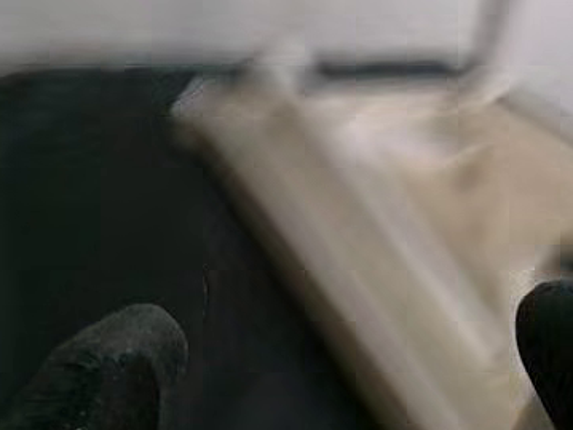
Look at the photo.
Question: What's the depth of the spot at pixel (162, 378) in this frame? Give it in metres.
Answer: about 0.093 metres

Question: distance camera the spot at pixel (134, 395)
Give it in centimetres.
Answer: about 8.0 centimetres

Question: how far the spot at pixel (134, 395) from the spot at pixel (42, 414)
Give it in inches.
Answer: about 0.6 inches

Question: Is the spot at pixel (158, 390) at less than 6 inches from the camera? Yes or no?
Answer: yes

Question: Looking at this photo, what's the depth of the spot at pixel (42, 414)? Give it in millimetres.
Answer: about 68 millimetres

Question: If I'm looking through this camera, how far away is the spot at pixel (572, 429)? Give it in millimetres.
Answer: about 82 millimetres

